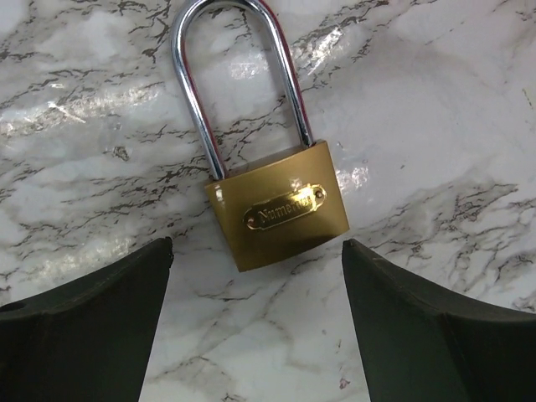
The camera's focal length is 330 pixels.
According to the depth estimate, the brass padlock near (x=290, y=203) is 14 centimetres from the camera.
